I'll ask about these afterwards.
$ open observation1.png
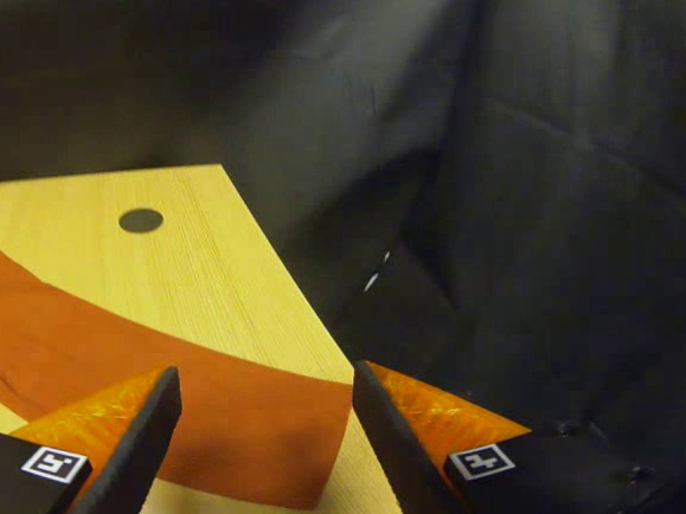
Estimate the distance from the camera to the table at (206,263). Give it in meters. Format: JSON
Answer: {"estimate_m": 0.350}
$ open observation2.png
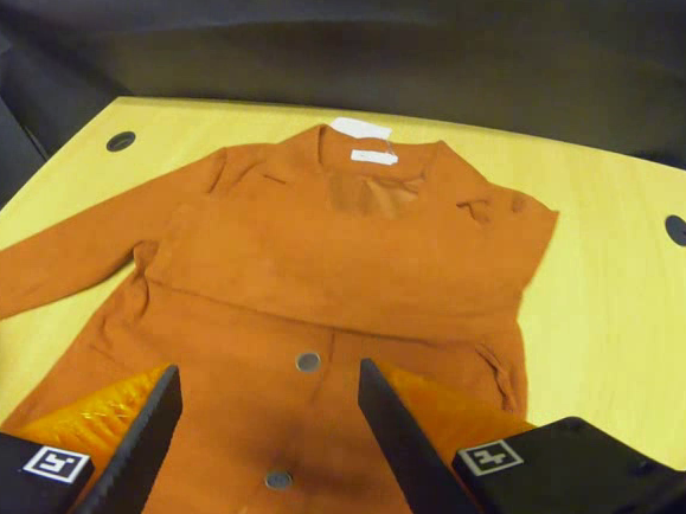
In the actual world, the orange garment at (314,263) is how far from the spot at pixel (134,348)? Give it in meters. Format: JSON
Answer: {"estimate_m": 0.197}
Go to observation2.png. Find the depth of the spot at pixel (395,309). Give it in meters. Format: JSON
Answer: {"estimate_m": 0.327}
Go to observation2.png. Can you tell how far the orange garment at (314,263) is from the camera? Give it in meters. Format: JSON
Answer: {"estimate_m": 0.359}
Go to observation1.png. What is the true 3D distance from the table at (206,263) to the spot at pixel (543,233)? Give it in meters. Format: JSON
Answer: {"estimate_m": 0.471}
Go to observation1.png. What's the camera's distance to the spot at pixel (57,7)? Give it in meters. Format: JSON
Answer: {"estimate_m": 0.245}
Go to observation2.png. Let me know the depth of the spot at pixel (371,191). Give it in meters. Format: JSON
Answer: {"estimate_m": 0.433}
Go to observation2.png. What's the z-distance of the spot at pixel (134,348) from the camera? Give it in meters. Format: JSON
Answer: {"estimate_m": 0.315}
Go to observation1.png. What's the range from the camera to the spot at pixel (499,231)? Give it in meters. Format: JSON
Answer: {"estimate_m": 0.589}
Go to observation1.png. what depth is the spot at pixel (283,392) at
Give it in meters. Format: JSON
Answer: {"estimate_m": 0.252}
